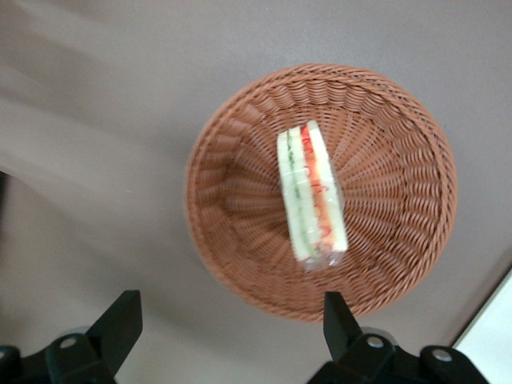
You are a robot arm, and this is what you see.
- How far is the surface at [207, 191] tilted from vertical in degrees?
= 31
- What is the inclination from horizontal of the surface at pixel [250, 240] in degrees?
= 1
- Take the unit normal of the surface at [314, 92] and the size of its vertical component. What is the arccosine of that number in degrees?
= 62
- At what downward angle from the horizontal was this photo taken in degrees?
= 75
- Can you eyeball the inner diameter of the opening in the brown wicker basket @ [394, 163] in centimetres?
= 27
